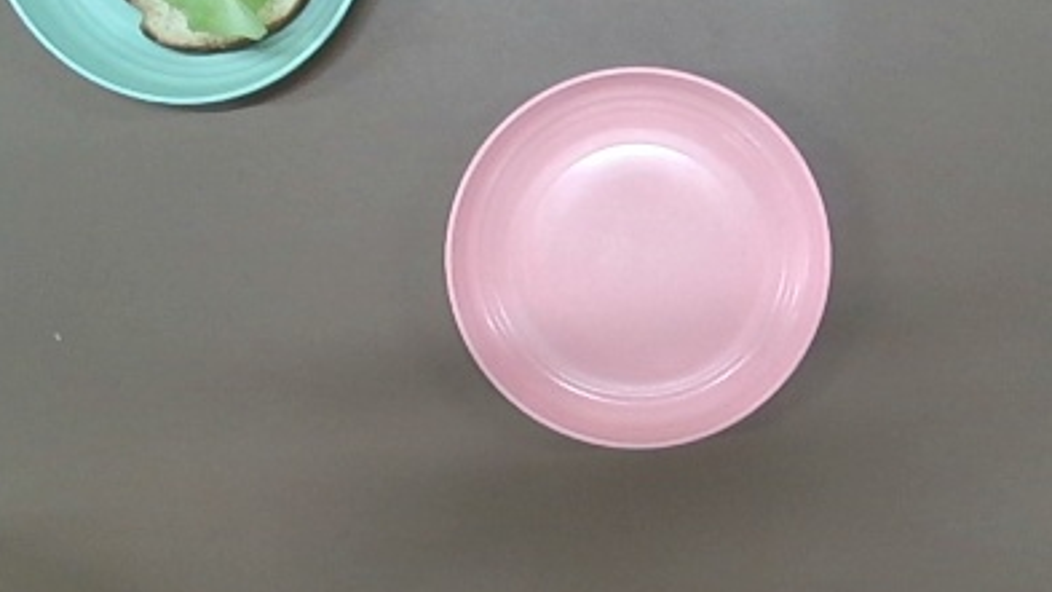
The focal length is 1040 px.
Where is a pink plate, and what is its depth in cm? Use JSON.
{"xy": [641, 261], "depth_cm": 55.4}
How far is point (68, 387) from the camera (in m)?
0.571
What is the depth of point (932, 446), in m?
0.564
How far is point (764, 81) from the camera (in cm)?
54.7
